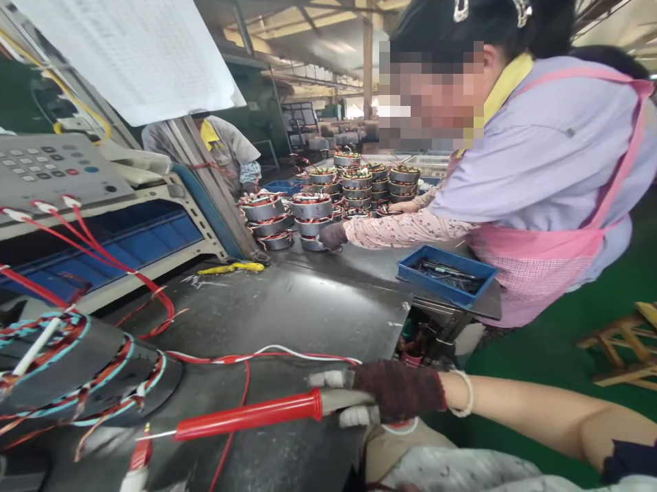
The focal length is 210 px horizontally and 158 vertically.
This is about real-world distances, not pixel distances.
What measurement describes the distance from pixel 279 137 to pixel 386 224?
182.50 inches

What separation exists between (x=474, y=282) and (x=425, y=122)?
0.480 m

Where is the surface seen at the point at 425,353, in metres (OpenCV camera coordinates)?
(0.355, 0.517, 0.751)

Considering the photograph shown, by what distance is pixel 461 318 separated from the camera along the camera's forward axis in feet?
1.597

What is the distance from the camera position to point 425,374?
289 millimetres

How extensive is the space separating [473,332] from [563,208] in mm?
514

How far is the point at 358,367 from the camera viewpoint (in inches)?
11.69

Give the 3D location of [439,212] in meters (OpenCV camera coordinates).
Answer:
(0.201, -0.078, 0.367)

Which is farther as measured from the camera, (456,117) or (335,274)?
(335,274)

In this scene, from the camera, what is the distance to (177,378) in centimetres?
40.3

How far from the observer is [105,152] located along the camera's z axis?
44.0cm

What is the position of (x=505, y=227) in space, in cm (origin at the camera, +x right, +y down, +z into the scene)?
(39.4, -5.3, 44.1)

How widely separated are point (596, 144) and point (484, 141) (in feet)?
0.480

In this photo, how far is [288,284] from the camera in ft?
1.933

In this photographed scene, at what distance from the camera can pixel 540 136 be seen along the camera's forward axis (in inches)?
10.32

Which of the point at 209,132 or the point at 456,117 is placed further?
the point at 209,132

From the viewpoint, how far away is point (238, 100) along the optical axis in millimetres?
405

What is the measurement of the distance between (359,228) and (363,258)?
19.5 cm

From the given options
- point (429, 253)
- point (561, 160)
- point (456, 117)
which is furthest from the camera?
point (429, 253)

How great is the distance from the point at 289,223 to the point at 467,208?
1.733 ft

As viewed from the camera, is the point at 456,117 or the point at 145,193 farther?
the point at 145,193

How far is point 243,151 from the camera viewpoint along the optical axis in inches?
43.88

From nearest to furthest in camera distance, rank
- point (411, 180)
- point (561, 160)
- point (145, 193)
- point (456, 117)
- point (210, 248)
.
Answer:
point (561, 160)
point (456, 117)
point (145, 193)
point (210, 248)
point (411, 180)
